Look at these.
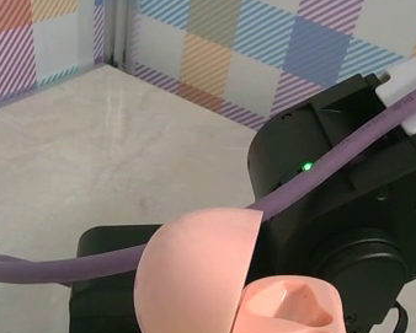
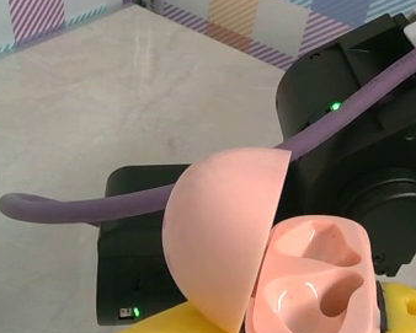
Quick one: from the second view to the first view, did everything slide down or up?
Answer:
down
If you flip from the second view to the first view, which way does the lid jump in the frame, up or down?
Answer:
down
